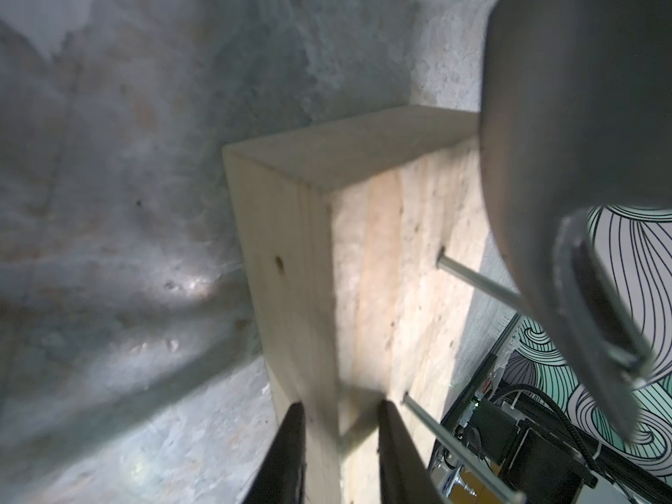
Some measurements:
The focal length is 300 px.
Relative to the jaws, the side-to-side position of the nail seen at (427,421) is 1 inch right.
The depth of the nail seen at (427,421) is 4 inches.
